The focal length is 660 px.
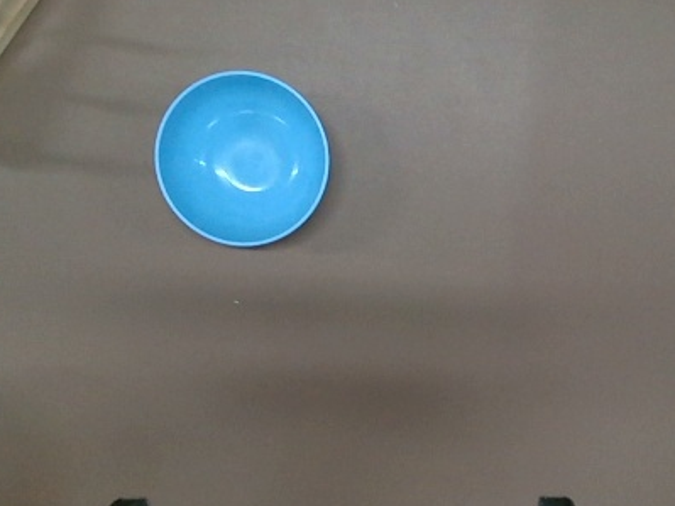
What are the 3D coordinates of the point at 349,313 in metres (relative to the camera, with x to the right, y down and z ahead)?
(0.011, 0.054, 0.583)

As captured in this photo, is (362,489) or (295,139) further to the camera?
(362,489)

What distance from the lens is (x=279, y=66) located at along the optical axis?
0.559 meters

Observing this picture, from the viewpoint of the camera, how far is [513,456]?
1.943ft

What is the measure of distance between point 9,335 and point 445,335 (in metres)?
0.388

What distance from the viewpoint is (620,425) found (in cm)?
58.4

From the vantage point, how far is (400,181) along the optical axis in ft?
1.856

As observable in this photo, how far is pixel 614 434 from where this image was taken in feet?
1.920

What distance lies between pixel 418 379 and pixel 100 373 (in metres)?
0.285

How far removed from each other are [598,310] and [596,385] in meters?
0.070

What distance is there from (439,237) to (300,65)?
7.41 inches

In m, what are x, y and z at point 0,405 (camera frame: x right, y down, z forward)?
(-0.302, 0.138, 0.609)

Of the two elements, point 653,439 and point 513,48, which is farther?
point 653,439

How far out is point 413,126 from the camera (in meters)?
0.559

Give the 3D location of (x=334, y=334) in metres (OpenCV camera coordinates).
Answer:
(-0.002, 0.072, 0.586)

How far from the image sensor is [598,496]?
0.594 metres

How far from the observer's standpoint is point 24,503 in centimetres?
62.1

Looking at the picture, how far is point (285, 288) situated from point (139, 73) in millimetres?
219

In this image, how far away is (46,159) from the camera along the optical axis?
57.9 cm

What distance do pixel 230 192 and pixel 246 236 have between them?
0.041 meters
